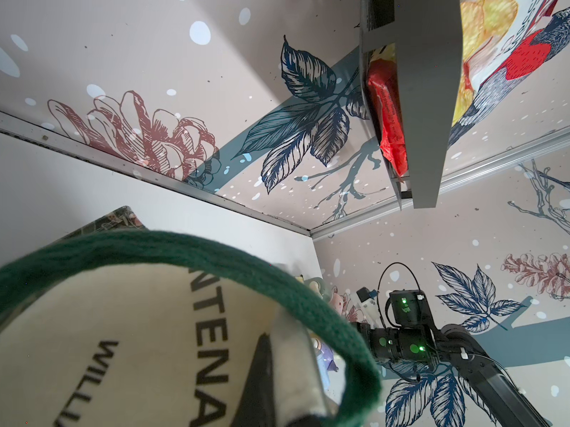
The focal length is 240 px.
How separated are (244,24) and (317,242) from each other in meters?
0.845

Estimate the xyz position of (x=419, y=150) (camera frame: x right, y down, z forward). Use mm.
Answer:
(137, -60, 252)

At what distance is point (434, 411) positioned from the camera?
738 mm

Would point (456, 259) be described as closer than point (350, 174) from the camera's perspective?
No

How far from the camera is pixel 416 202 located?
0.436 metres

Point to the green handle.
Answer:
[191,255]

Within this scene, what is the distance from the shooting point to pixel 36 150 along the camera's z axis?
251 millimetres

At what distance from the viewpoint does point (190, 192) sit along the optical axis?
466 mm

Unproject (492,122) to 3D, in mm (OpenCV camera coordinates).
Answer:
(494, -203, 596)

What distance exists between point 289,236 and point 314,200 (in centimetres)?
13.4

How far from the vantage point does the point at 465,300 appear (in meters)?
0.751

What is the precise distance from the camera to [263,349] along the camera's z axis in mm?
78

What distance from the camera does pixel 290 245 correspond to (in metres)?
0.753

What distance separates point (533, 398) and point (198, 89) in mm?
1007

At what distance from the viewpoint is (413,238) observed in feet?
2.786

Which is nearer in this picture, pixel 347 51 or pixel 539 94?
pixel 347 51

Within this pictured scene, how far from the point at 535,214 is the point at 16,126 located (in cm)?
110.6

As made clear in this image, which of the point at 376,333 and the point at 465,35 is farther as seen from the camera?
the point at 376,333
